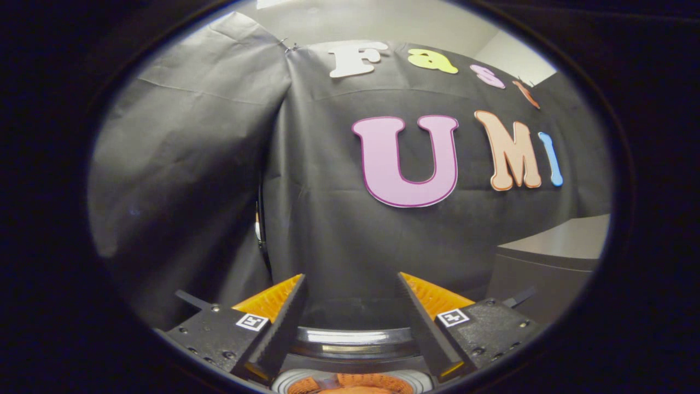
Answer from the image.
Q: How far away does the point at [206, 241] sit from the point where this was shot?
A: 0.249 m.
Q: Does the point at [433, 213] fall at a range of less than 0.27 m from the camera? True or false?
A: False.
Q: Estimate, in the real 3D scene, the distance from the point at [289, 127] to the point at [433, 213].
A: 0.471 m.
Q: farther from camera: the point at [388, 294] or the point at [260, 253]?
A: The point at [388, 294].
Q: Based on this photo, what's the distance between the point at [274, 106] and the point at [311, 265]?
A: 0.509 m.
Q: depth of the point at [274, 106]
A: 0.396 m.
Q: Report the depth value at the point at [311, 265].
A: 0.435 m.
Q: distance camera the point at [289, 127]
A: 0.434 m.
